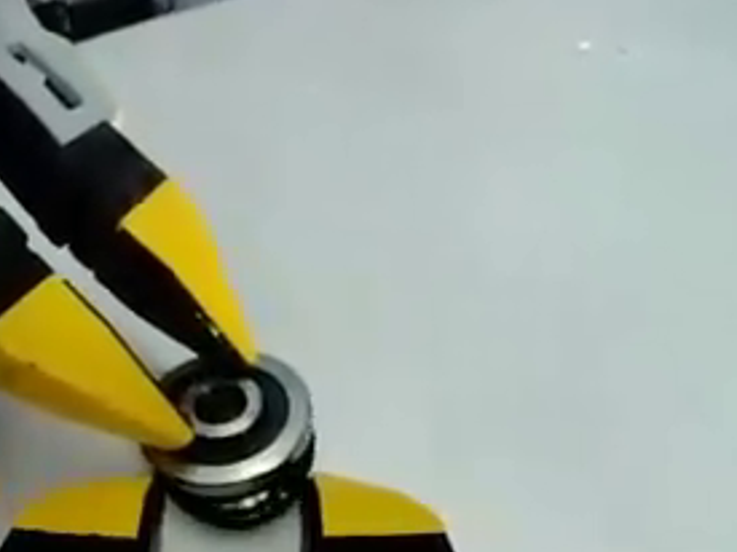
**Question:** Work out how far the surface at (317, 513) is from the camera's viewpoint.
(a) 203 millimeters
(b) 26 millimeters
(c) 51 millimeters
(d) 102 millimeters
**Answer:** d

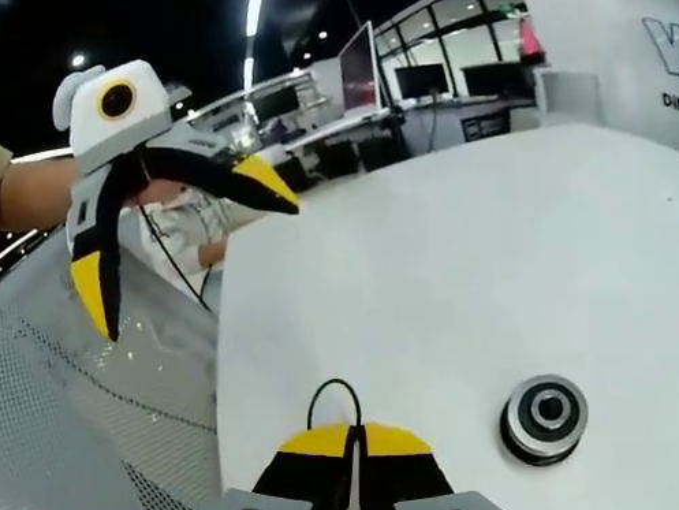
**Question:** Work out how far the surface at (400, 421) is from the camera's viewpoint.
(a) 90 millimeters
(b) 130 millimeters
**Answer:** b

